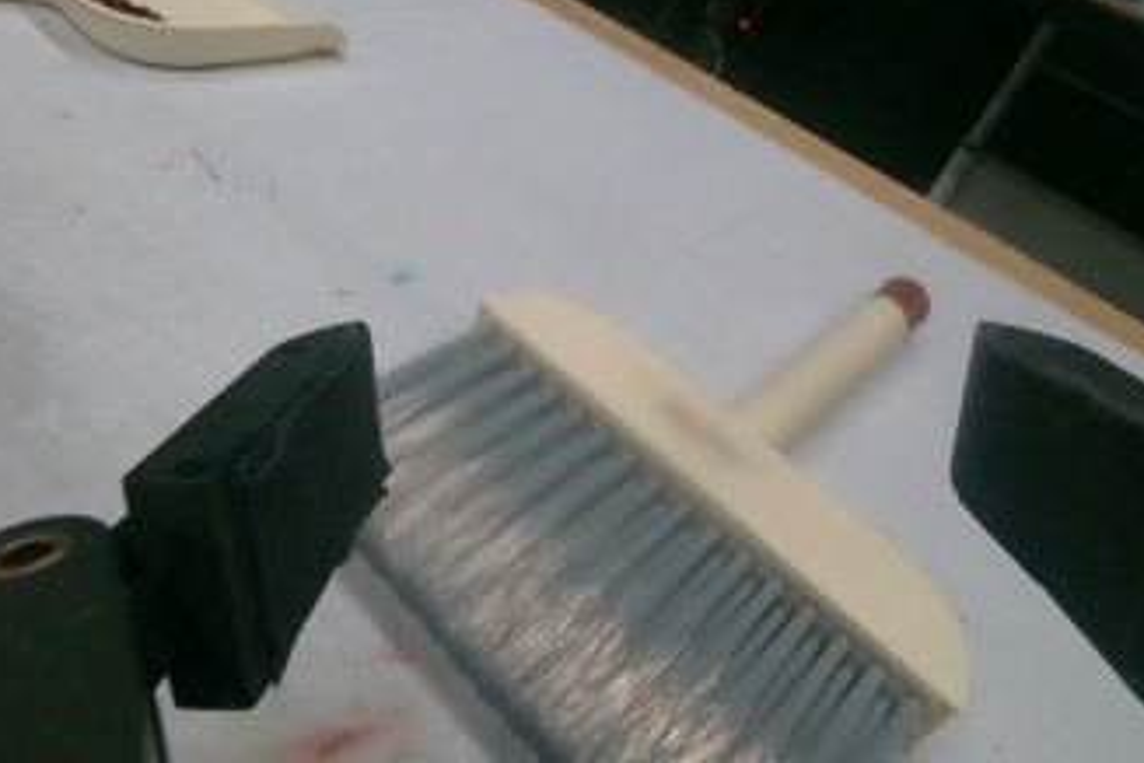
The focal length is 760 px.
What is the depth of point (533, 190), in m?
0.325
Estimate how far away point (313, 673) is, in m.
0.156
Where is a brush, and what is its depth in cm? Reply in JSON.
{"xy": [676, 614], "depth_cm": 17.1}
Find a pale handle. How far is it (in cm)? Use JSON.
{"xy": [851, 348], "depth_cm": 26.9}
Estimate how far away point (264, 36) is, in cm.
33.0
